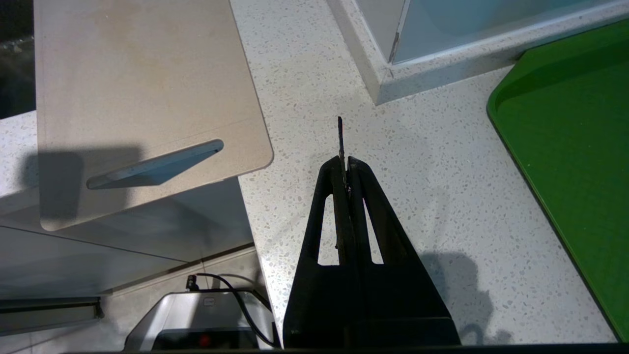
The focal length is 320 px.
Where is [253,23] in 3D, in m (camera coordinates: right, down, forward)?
(-0.075, -0.182, 0.377)

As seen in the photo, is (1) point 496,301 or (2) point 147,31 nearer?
(1) point 496,301

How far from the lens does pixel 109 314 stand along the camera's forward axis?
104.1cm

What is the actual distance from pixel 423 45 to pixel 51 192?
39.5cm

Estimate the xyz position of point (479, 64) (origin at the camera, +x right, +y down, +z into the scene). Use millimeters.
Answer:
(174, -122, 342)

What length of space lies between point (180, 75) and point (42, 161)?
0.535 feet

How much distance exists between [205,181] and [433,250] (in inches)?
8.89

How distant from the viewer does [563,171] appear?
12.21 inches

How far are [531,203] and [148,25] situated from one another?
0.457m

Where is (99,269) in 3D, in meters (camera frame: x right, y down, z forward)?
(-0.507, 0.212, 0.735)

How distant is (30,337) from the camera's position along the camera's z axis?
102.5 cm

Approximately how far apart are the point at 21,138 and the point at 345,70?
0.351 meters

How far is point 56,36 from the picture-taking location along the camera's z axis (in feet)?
1.221

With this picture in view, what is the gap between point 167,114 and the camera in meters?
0.337

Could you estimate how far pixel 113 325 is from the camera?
102.8 cm

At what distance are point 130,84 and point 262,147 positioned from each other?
0.167 meters

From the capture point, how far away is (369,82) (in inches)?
13.30

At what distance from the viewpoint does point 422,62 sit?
330 millimetres

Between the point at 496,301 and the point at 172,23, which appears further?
the point at 172,23

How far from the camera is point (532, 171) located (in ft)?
1.012
